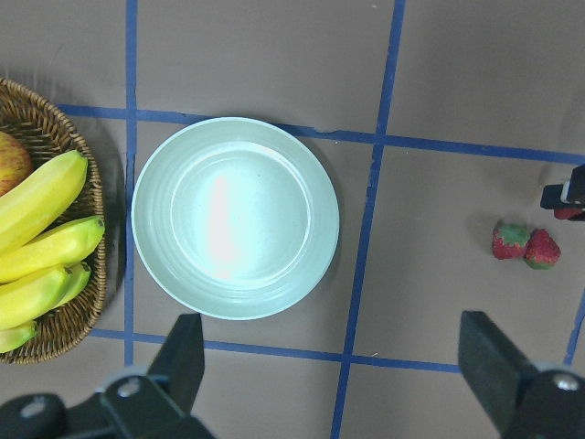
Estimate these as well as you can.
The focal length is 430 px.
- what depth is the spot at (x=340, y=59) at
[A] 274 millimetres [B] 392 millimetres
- B
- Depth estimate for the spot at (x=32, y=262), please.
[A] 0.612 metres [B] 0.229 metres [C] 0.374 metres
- C
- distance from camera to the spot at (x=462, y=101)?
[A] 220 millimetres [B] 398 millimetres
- B
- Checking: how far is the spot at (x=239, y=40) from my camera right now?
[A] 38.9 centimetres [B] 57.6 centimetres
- A
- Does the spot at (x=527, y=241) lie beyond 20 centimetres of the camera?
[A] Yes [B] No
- A
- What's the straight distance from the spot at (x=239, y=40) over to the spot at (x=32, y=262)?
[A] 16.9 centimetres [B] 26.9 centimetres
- B
